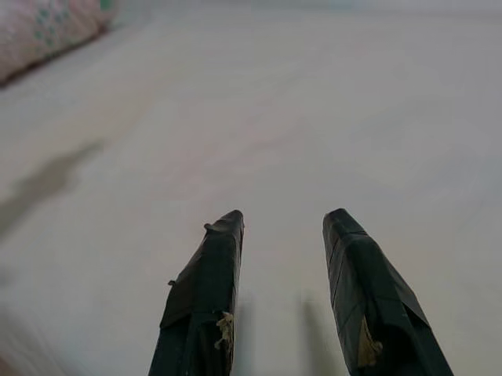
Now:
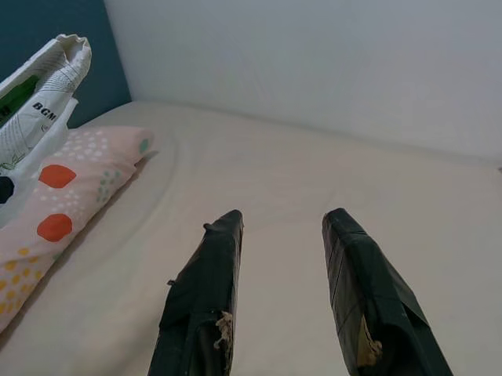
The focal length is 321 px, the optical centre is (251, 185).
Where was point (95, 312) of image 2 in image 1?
[12, 126]
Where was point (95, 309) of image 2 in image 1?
[13, 123]
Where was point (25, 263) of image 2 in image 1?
out of view
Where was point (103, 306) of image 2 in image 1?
[24, 122]
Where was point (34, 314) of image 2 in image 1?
out of view
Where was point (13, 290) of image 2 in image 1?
out of view
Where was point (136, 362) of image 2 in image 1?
[54, 160]
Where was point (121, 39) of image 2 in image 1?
out of view
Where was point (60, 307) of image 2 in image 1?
out of view
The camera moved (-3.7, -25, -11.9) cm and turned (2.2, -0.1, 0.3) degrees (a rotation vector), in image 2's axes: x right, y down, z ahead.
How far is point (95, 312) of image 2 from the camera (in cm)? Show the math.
Match in image 1: (12, 126)
Lens distortion: small
Without the rotation = (12, 126) rotated by (-2.2, 0.1, -0.3) degrees = (14, 140)
Disparity in y = 140 - 312 = -172 px
Pixels from centre = 140 - 185 = -45 px
Depth = (focal length × move down - pixels from centre × move ahead) / disparity = (321 × (-25) - (-45) × (-11.9)) / (-172) = (-8025 - 535.5) / (-172) = -8560.5 / (-172) = 49.8 cm
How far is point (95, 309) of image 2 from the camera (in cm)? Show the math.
Match in image 1: (13, 123)
Lens distortion: small
Without the rotation = (13, 123) rotated by (-2.2, 0.1, -0.3) degrees = (15, 137)
Disparity in y = 137 - 309 = -172 px
Pixels from centre = 137 - 185 = -48 px
Depth = (focal length × move down - pixels from centre × move ahead) / disparity = (321 × (-25) - (-48) × (-11.9)) / (-172) = (-8025 - 571.2) / (-172) = -8596.2 / (-172) = 50.0 cm
